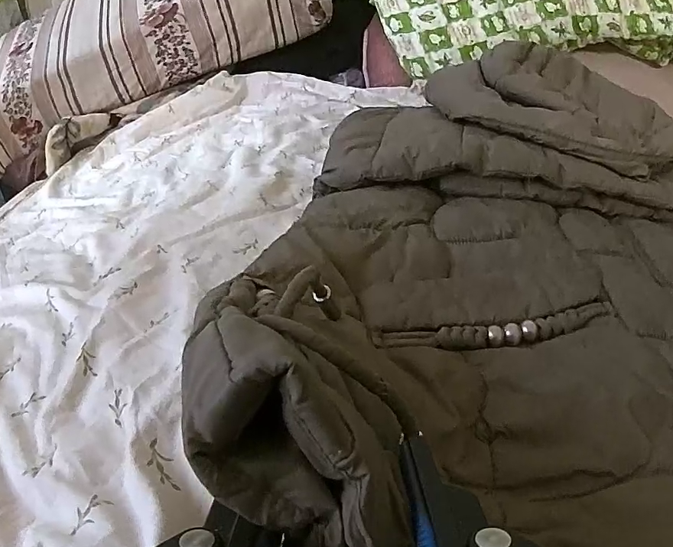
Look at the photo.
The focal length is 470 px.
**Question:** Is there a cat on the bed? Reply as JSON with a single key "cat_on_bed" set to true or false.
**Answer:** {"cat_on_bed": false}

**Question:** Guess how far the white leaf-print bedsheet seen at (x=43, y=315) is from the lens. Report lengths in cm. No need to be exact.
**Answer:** About 30 cm

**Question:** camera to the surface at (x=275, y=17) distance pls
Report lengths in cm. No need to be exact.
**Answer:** About 69 cm

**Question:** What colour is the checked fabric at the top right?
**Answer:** Green and white.

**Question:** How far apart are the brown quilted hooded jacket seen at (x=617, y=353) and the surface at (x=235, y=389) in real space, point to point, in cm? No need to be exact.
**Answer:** About 19 cm

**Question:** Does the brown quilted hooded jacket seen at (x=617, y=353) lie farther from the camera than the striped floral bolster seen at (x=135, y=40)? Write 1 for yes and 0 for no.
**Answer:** 0

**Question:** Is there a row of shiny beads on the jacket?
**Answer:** Yes, there is.

